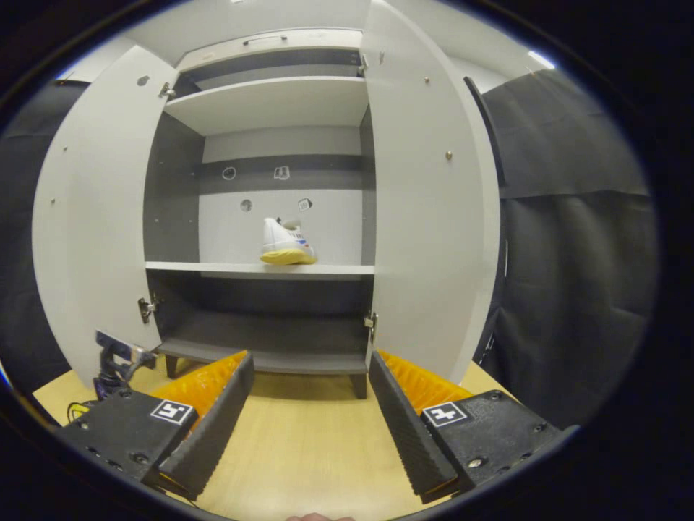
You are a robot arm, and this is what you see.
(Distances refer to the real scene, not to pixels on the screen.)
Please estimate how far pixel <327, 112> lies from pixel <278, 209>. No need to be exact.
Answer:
353 mm
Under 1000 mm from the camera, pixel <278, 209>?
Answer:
yep
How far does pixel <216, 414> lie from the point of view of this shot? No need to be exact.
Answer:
65 mm
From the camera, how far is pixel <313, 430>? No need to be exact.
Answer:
322 mm
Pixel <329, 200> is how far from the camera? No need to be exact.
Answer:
627 mm
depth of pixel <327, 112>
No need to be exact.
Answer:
516 mm
